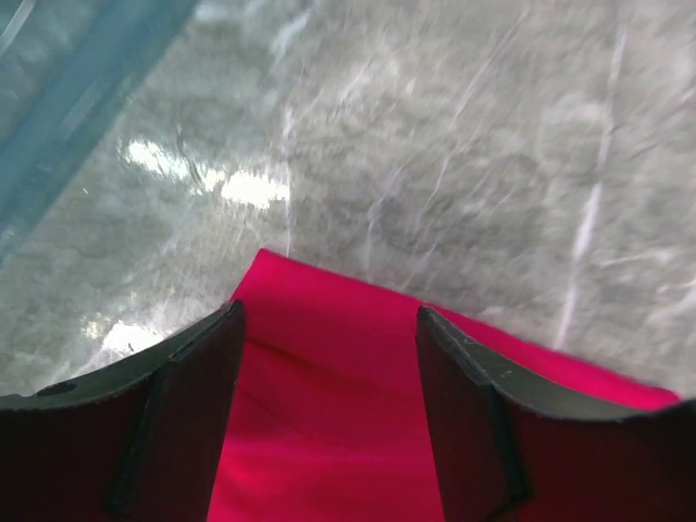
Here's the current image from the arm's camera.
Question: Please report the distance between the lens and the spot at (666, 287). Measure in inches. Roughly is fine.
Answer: 7 inches

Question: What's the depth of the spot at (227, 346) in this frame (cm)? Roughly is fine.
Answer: 13 centimetres

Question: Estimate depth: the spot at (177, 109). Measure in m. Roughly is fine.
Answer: 0.16 metres

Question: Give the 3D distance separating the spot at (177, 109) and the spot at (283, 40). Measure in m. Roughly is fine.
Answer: 0.05 metres

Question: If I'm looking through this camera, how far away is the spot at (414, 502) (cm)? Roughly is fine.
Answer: 18 centimetres

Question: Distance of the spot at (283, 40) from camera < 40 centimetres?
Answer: yep

